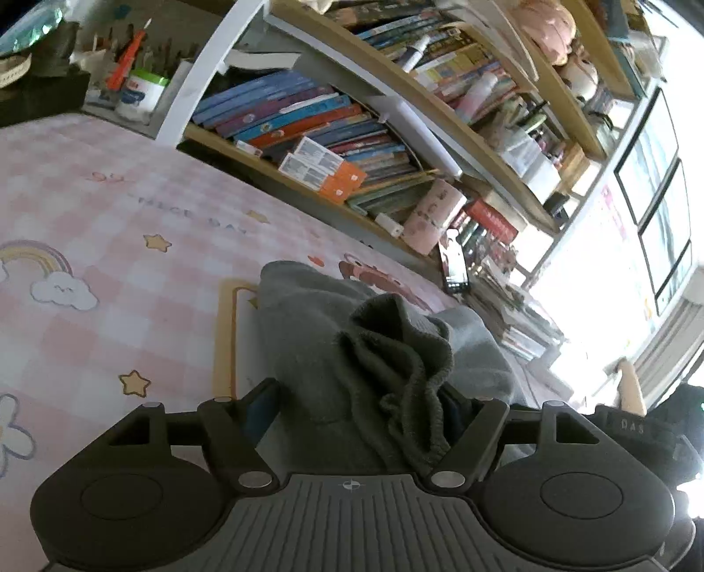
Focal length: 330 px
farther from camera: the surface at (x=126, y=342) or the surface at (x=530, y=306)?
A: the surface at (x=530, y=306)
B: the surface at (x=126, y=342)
A

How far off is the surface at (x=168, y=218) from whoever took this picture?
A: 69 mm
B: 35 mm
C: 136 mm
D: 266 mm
D

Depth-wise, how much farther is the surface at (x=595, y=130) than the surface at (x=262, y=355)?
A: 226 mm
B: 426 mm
B

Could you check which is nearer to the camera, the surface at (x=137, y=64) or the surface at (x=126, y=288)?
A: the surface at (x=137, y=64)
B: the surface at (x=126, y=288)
B

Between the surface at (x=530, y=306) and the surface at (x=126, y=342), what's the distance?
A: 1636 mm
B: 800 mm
B

